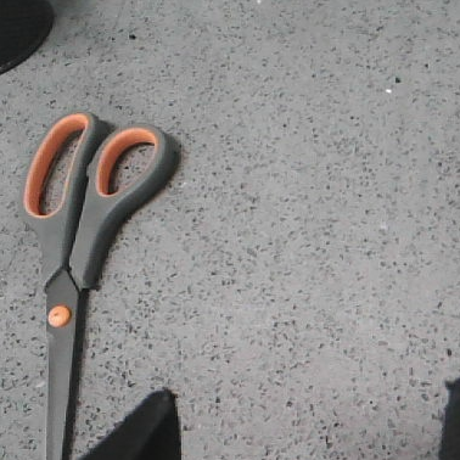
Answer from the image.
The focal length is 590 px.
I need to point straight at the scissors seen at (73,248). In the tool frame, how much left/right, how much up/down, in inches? Left by 4.5 inches and down by 0.8 inches
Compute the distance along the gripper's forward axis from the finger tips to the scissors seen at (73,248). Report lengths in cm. 17.5 centimetres
